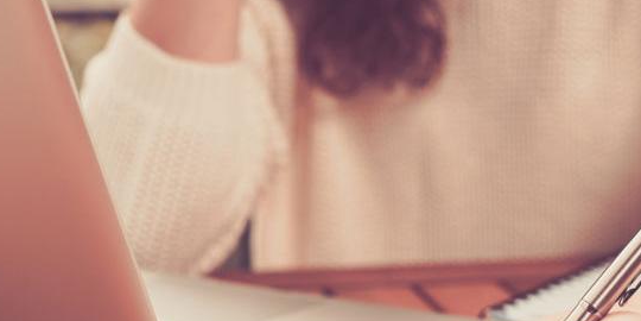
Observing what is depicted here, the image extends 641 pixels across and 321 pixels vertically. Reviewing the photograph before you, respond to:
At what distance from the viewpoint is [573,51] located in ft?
4.19

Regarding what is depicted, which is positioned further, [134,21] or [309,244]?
[309,244]

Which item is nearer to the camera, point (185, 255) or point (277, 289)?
point (277, 289)

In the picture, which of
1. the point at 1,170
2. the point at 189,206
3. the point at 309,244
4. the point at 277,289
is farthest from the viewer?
the point at 309,244

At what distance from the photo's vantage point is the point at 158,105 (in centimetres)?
109

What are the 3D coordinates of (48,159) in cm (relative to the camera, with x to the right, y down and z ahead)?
(-10, 0, 46)

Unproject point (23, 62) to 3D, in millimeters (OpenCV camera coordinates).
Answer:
(-103, -34, 446)

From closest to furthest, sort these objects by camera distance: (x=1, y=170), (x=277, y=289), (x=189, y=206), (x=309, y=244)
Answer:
(x=1, y=170) → (x=277, y=289) → (x=189, y=206) → (x=309, y=244)

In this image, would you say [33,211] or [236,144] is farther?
[236,144]

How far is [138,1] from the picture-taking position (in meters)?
1.10

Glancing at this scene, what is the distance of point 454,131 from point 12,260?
874 mm

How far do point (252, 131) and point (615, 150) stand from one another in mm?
383

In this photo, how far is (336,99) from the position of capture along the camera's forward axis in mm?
1318

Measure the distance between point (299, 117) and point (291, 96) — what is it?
0.05 meters

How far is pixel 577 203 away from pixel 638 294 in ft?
2.13

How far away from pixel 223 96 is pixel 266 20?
0.18 m

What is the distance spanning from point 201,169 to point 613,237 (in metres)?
0.46

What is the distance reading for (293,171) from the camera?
4.54 feet

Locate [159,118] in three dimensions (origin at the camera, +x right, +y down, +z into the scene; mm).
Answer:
(-136, -36, 1085)

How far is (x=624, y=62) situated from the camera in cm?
128

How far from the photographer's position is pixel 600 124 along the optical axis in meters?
1.29

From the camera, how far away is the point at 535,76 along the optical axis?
1.30 m

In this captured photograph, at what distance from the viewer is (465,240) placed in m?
1.37
